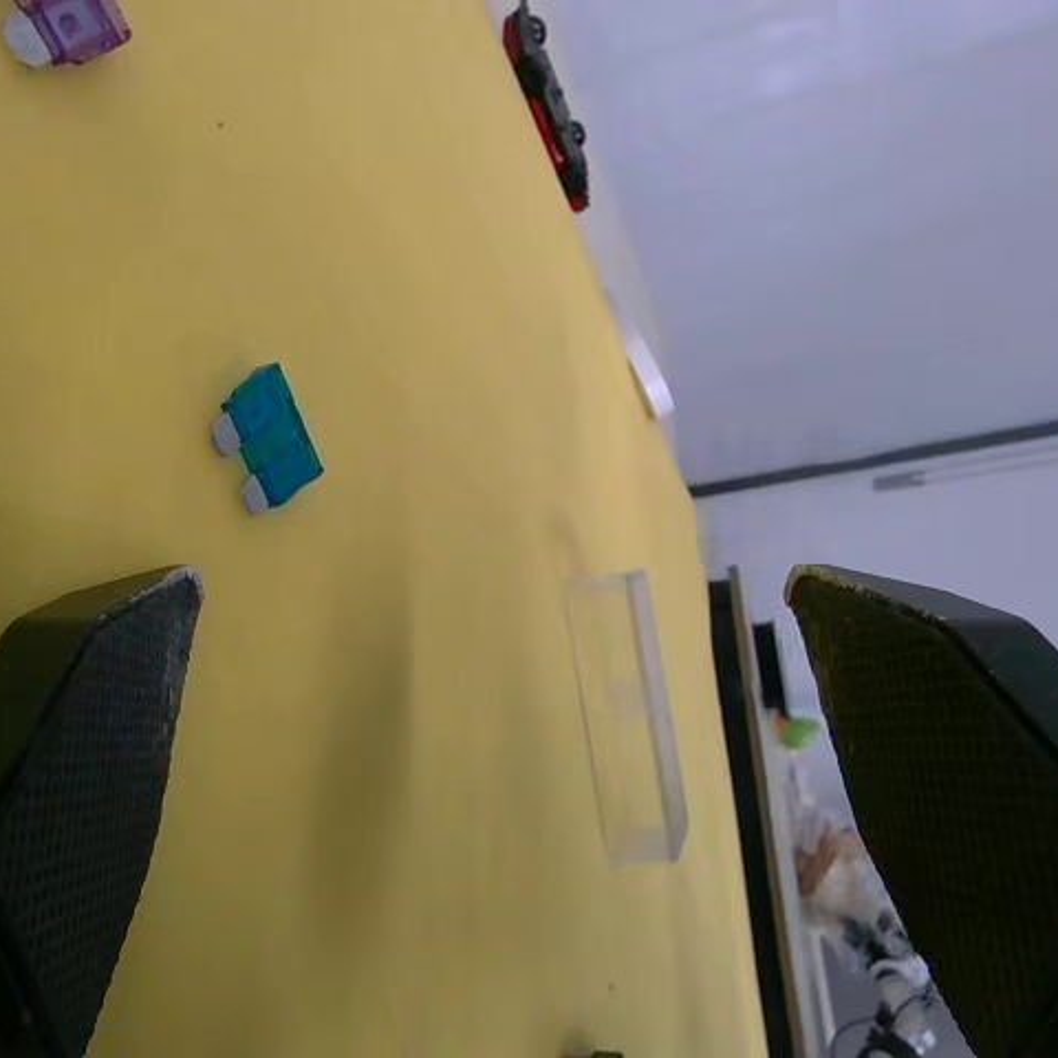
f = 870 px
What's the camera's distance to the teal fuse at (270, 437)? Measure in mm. 123 mm
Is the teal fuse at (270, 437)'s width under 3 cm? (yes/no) Yes
